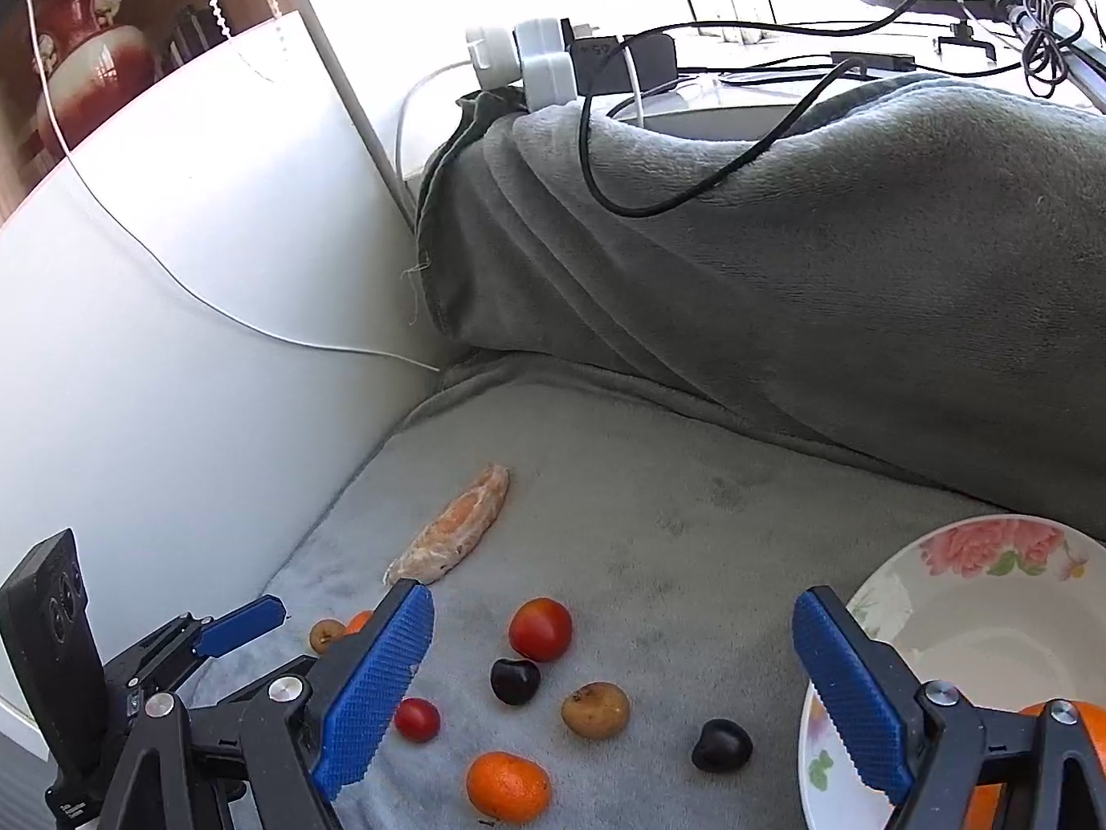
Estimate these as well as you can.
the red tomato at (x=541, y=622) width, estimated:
0.03 m.
